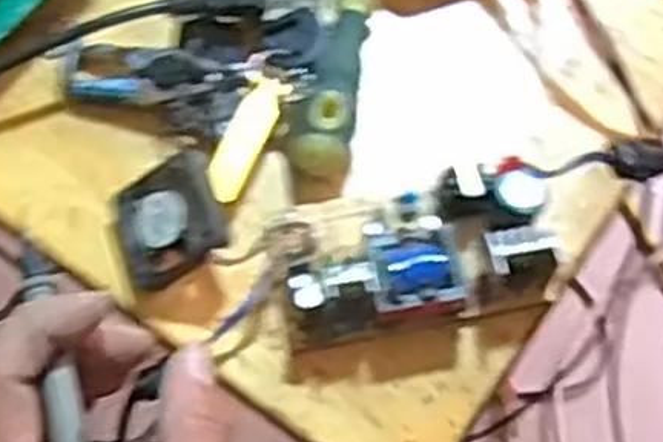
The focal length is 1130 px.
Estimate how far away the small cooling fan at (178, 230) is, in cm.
41.3
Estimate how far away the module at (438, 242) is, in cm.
41.1
